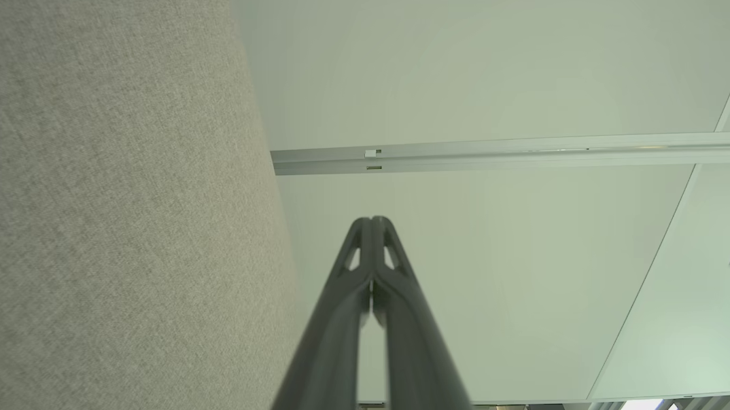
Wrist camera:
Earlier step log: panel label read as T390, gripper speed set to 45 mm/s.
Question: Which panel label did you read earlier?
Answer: T390

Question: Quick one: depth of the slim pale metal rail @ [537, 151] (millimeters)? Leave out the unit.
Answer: 718

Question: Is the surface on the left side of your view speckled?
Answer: Yes, it has a fine speckled texture.

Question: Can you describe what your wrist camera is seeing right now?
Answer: A plain, speckled beige-grey surface fills the left side of the view, and large pale panels separated by light-coloured strips fill the right. My dark gripper fingers reach up from the bottom, with their tips close together. I don't see any loose object held between them.

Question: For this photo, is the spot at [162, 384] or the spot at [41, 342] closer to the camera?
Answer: spot at [41, 342]

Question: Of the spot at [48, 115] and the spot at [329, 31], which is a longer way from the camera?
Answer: spot at [329, 31]

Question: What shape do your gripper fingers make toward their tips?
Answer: They taper to a narrow point.

